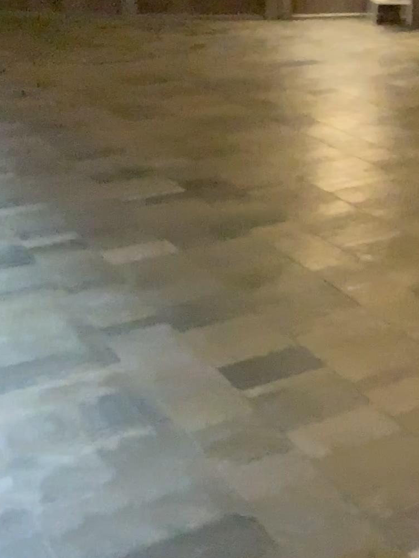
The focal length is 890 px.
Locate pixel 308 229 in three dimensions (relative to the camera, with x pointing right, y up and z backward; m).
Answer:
(0.55, 0.28, -4.93)

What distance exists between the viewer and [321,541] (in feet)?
8.58

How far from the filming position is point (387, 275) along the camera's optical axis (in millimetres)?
4364

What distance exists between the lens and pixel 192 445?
3093 mm

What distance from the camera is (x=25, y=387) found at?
3468 mm

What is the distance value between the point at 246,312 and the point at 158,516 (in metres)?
1.43

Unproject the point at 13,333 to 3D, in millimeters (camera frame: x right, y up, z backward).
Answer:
(-844, -237, -3875)

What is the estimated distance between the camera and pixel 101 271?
14.6 ft

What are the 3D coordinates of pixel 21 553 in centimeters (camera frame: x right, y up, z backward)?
(-55, -80, -260)

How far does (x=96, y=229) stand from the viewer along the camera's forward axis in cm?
495

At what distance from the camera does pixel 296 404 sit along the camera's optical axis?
331 cm

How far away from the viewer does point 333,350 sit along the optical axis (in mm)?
3680

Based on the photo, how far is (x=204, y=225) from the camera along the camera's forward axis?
16.4ft
